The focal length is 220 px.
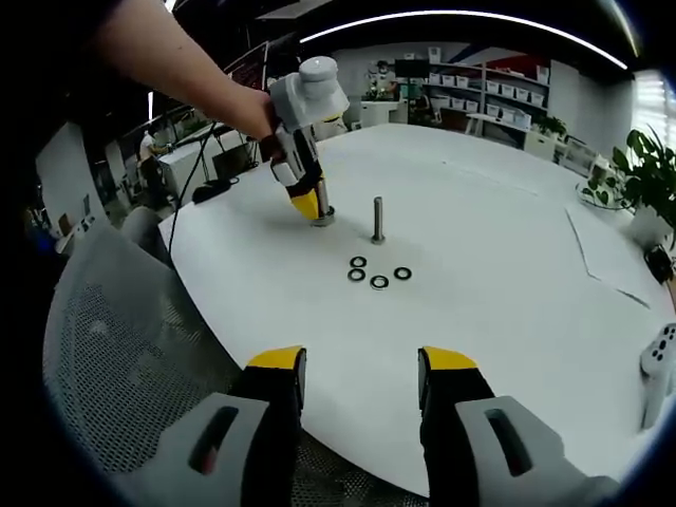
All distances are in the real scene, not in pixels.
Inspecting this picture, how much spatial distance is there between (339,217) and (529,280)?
28.1 centimetres

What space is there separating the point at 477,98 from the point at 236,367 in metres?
5.21

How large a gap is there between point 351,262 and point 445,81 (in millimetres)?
5232

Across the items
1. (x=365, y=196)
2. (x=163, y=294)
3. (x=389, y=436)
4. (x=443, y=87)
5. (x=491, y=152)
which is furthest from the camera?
(x=443, y=87)

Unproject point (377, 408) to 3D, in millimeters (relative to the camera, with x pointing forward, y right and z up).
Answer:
(135, 19, -115)

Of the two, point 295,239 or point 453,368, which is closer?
point 453,368

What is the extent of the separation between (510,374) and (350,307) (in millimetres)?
166

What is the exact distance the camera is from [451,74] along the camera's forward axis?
3216 mm

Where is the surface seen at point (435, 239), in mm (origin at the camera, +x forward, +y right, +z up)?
(278, 109, 17)

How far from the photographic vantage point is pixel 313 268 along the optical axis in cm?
25.3

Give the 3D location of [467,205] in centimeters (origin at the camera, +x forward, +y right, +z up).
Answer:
(34.2, 19.8, 8.1)

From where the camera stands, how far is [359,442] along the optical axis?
0.376 ft

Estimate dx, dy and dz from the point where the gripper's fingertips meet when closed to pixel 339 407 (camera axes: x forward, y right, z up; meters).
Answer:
(0.010, -0.021, -0.060)

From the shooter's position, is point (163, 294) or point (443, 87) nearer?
point (163, 294)

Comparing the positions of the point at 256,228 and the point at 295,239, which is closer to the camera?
the point at 295,239

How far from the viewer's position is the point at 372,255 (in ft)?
0.87

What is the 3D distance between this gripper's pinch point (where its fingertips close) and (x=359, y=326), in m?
0.07

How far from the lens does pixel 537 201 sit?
1.172 feet

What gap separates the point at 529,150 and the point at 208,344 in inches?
119.15

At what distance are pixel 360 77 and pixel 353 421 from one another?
208.18 inches

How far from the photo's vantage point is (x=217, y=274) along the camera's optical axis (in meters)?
0.26

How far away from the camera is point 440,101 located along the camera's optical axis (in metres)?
3.75

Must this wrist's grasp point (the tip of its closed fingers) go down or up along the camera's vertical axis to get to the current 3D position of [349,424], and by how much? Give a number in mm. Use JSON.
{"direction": "down", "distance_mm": 69}

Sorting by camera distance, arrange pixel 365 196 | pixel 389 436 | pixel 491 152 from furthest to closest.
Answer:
pixel 491 152, pixel 365 196, pixel 389 436

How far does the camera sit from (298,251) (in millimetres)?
278

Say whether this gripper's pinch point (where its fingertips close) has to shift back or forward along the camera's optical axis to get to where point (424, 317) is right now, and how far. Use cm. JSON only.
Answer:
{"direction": "forward", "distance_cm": 6.5}

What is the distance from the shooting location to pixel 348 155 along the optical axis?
0.59 metres
